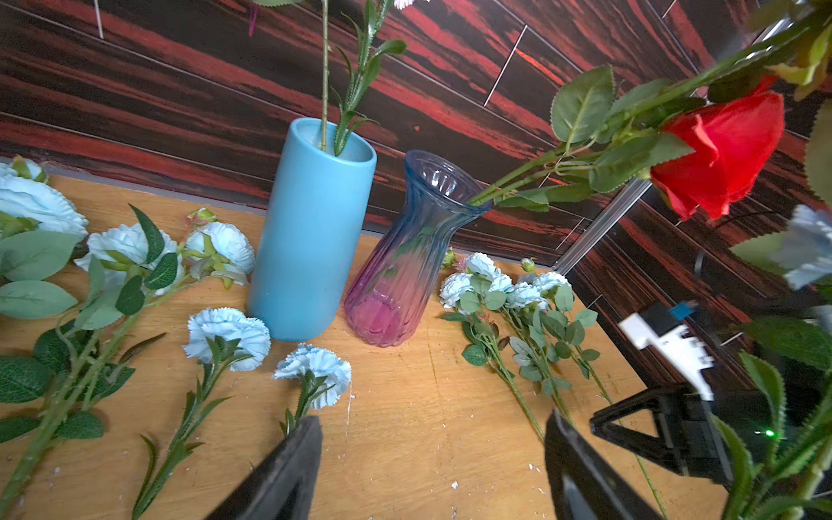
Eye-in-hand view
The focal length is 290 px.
- Operator check: the purple vase at x=391, y=289 left or right of TCP?
- Left
- Work out how far left or right the blue vase at x=322, y=183 is from the claw.
- Left by 8.2 cm
- Does the red rose at x=732, y=132 lie closer than 10 cm to the tips of the claw? Answer yes or no.
- No
- Teleop check: in the wrist view, should I jog up or down to line up with the blue vase at x=322, y=183, and how far?
- Up by 3.7 cm
- Let me know the depth of the blue vase at x=322, y=183.
- 23.0 cm
- How far does the hand have to reach forward to get level with the purple vase at x=391, y=289?
- 22.1 cm
